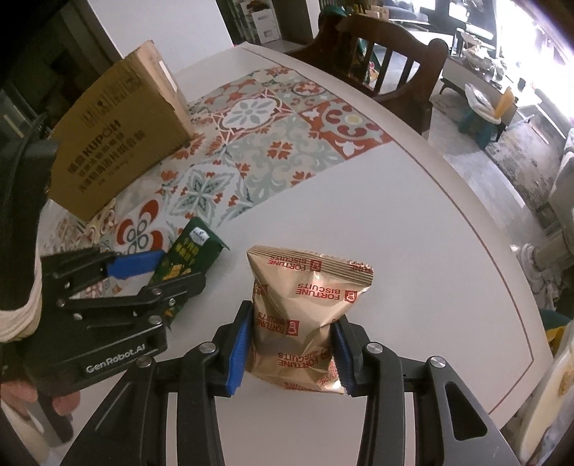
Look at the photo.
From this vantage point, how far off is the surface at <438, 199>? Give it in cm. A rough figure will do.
16 centimeters.
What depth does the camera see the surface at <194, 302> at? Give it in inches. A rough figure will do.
6 inches.
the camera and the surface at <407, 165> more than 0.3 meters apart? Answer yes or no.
No.
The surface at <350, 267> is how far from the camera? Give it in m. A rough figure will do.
0.10 meters.
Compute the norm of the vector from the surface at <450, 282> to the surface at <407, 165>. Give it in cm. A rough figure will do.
11 centimeters.
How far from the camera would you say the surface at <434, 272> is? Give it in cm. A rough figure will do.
14 centimeters.
